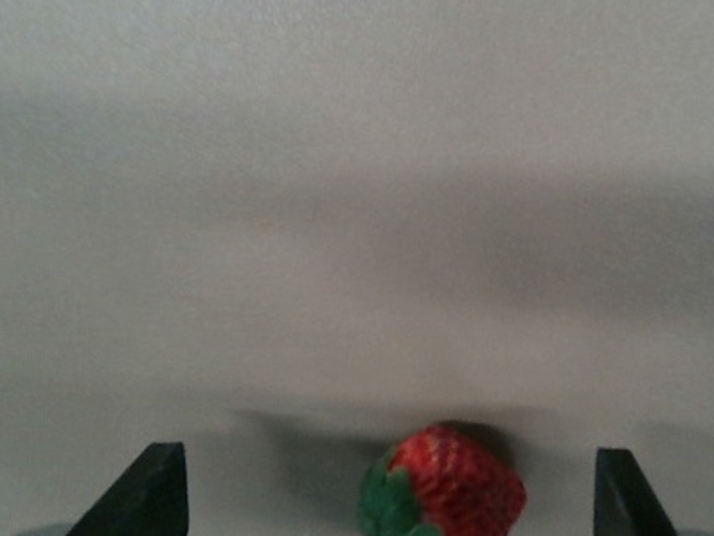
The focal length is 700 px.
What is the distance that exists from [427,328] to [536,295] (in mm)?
27

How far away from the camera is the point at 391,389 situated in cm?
17.0

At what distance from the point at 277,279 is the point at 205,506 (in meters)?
0.064

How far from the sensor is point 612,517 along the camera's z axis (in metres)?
0.131

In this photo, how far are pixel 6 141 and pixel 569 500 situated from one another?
158 millimetres

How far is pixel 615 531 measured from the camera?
0.422ft

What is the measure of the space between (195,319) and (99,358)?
0.027 metres

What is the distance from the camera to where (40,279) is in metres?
0.177

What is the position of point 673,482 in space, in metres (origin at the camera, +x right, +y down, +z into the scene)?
(0.076, 0.052, 0.164)

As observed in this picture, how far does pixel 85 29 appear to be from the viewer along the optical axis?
0.158 metres

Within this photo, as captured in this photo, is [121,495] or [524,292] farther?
[524,292]

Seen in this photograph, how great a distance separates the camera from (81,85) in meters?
0.161

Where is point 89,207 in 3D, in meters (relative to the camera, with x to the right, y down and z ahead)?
(-0.062, -0.014, 0.169)

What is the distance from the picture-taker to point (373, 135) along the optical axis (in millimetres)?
153

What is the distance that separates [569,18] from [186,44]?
0.273 ft

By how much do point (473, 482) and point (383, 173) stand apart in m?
0.071

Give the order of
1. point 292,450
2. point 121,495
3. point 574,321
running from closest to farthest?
point 121,495 < point 574,321 < point 292,450

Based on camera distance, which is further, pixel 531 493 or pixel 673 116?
pixel 531 493

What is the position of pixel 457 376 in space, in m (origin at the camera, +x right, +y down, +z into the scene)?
(0.024, 0.026, 0.166)

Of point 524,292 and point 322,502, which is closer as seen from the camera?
point 524,292

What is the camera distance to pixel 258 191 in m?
0.161

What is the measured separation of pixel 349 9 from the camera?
0.146 metres

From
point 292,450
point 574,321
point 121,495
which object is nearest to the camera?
point 121,495
